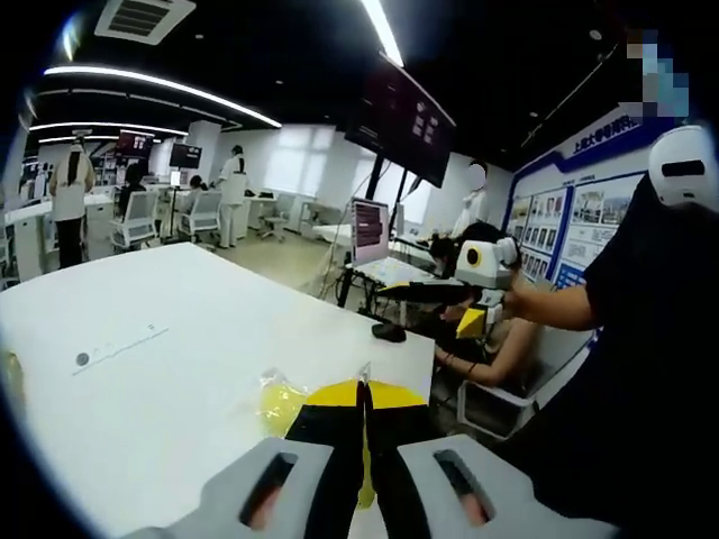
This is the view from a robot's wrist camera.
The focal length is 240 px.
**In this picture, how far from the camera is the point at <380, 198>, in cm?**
~465.7 cm

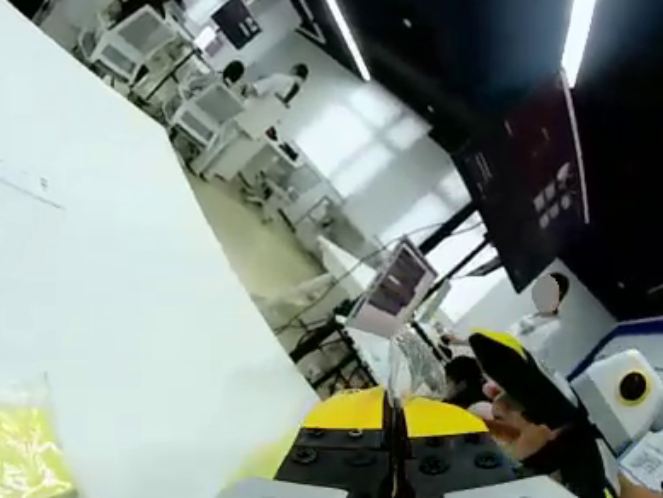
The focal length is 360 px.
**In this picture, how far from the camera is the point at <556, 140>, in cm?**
~69.6 cm

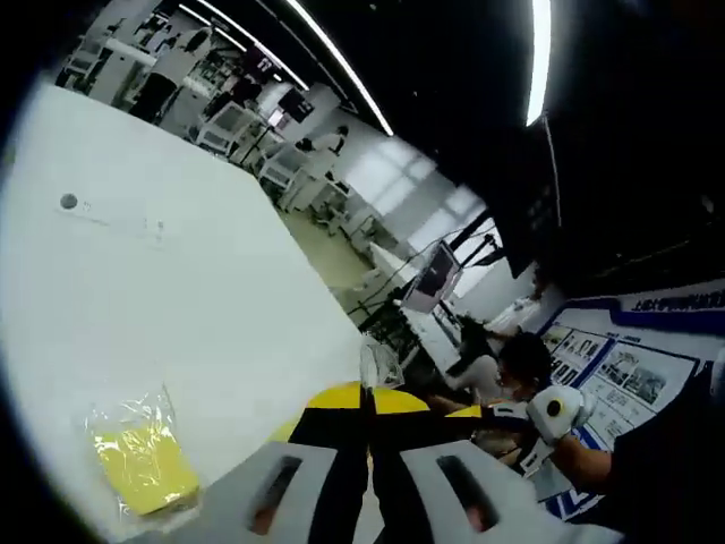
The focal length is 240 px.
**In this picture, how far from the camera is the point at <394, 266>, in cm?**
~212.7 cm

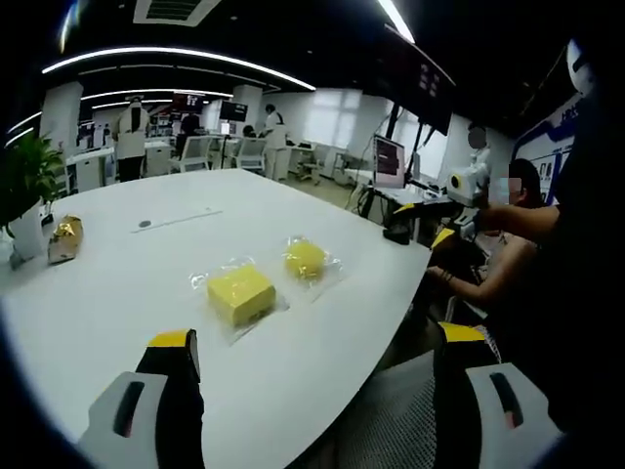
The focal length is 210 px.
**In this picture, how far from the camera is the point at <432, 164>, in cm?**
~385.0 cm

